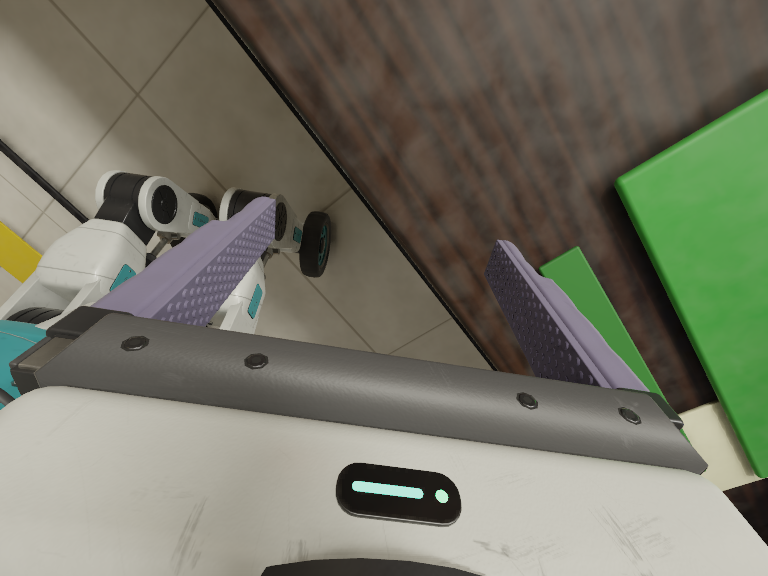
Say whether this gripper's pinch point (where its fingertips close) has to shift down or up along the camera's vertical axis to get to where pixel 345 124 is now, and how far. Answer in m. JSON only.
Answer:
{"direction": "up", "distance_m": 0.143}

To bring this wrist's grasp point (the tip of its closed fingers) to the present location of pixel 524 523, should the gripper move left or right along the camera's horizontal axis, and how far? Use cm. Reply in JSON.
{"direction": "right", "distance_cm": 2.0}

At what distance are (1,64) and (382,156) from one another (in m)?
1.42

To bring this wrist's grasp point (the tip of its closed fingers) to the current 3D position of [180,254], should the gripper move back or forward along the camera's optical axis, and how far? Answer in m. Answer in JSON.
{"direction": "back", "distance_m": 0.083}

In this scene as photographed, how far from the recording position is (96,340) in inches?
2.70

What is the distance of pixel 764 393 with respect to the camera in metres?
0.45

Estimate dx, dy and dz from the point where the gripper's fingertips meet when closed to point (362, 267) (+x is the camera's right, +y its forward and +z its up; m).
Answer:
(-0.078, 1.041, 0.044)

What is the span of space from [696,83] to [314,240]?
842 millimetres

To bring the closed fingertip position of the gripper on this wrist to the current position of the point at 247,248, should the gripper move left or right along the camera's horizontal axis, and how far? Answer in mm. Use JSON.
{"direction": "left", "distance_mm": 64}

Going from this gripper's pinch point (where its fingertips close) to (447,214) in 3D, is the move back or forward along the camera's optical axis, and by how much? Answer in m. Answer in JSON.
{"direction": "forward", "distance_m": 0.195}

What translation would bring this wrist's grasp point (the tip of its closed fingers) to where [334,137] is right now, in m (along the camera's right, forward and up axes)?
(-0.054, 0.167, 0.132)

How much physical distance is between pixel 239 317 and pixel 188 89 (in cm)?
83.1

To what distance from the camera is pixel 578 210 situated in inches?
15.29

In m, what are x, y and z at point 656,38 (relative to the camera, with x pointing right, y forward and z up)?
(0.248, 0.316, 0.227)

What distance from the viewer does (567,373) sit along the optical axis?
4.70 inches

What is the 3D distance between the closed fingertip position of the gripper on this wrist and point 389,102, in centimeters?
21.8

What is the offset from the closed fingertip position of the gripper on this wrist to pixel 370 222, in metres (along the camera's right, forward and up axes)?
(-0.046, 0.965, 0.192)

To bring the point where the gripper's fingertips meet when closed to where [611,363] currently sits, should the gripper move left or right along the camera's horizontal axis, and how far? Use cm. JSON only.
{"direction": "right", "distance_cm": 7.3}

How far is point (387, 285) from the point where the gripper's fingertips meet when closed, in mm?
1066

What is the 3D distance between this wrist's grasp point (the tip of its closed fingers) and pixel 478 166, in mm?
222
